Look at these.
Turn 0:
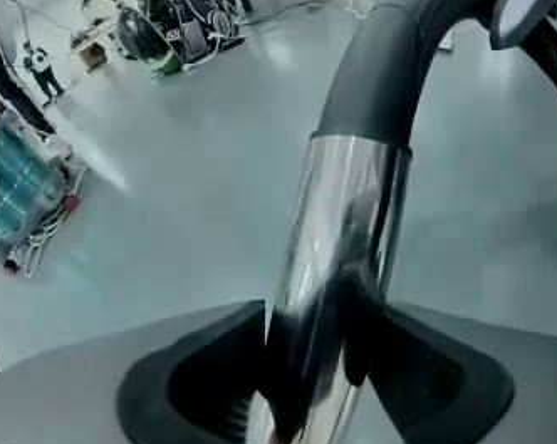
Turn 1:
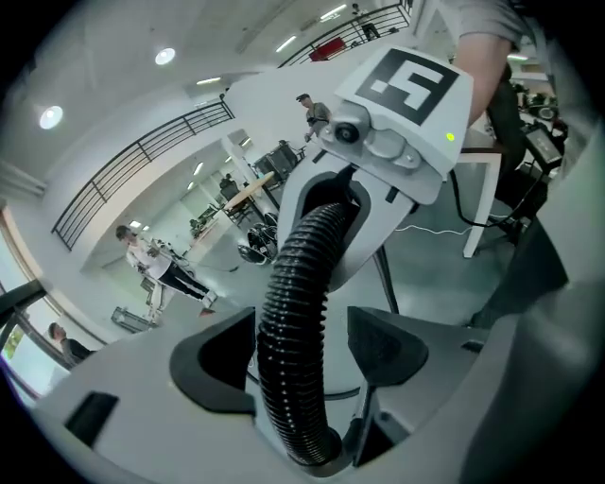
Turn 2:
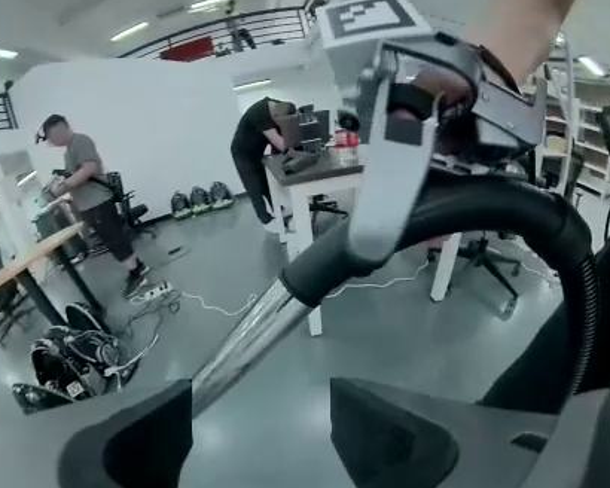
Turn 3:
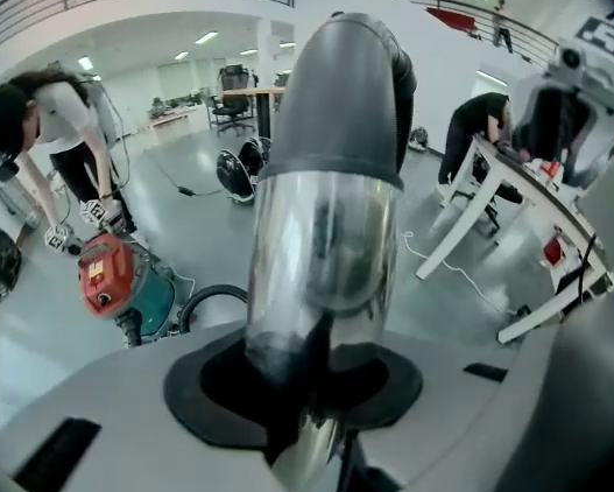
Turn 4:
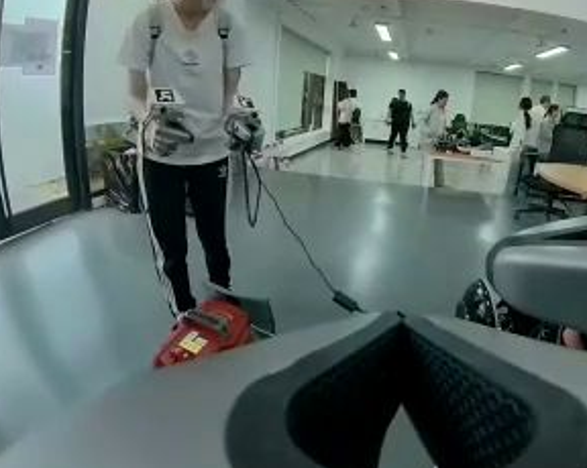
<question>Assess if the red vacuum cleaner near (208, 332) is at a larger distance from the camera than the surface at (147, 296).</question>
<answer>no</answer>
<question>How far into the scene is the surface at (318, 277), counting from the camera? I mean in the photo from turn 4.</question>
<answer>74.8 inches</answer>
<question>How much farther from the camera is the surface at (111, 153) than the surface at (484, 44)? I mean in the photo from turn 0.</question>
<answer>12.8 inches</answer>
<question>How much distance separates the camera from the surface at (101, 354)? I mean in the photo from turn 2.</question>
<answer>31.4 inches</answer>
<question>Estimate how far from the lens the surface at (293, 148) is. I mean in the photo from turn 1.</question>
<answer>152.6 inches</answer>
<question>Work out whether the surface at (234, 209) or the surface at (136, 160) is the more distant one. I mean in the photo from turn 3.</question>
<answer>the surface at (136, 160)</answer>
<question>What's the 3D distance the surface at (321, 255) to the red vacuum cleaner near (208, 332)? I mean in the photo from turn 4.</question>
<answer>53.6 inches</answer>
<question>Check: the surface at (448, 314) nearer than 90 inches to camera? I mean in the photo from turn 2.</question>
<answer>yes</answer>
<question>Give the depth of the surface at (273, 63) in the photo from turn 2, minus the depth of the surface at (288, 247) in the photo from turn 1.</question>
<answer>147.5 inches</answer>
